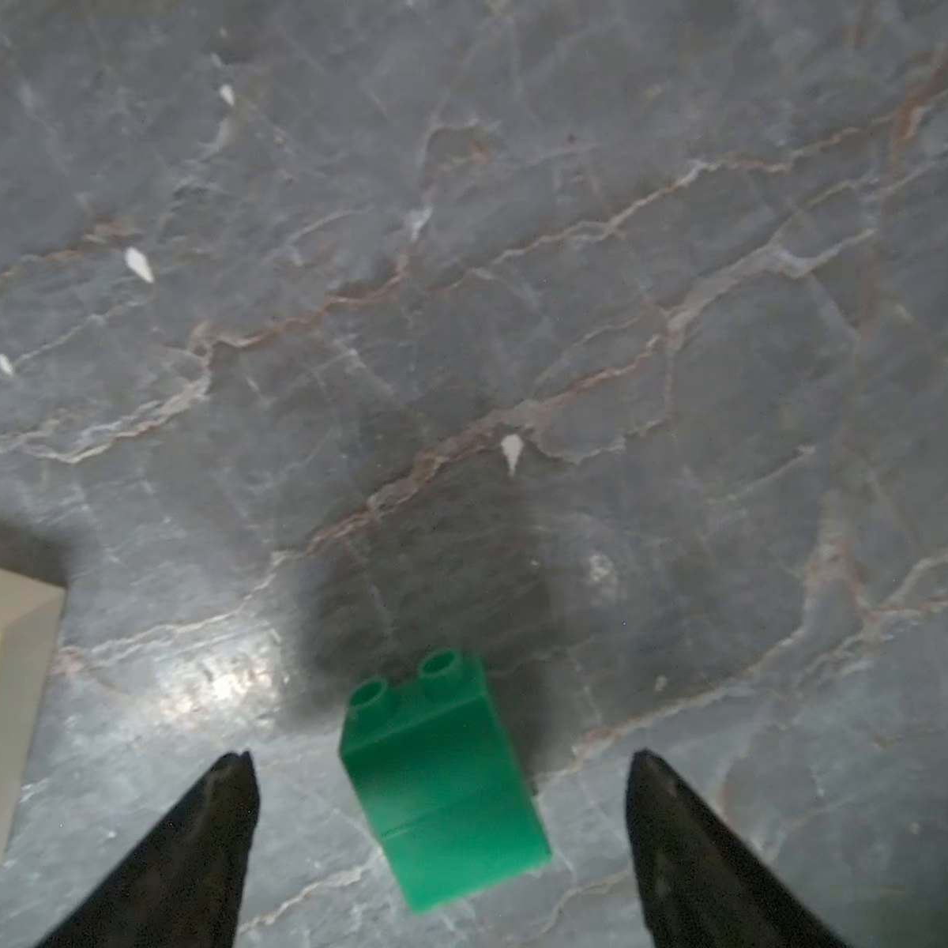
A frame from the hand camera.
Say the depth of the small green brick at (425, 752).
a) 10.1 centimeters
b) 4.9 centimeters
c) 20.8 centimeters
a
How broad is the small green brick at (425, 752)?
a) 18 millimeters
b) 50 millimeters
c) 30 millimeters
c
